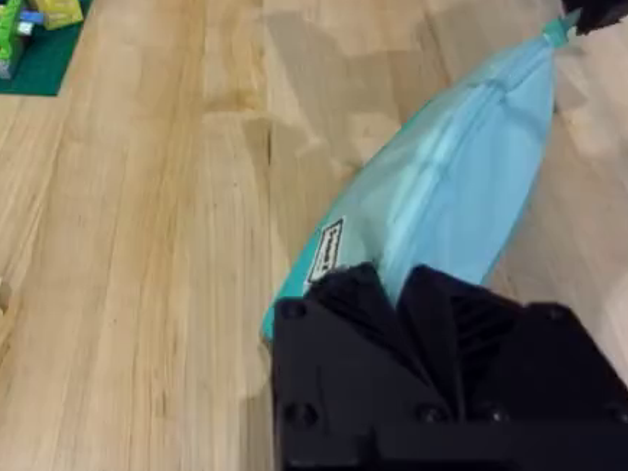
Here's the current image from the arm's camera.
If you measured from the camera, would point [178, 270] or point [88, 385] be closer?
Point [88, 385] is nearer.
If you measured from the camera, would point [601, 257] or point [339, 38] be closer?
Point [601, 257] is nearer.
If you measured from the camera, would point [68, 283] or point [614, 230] be closer?
Point [68, 283] is nearer.
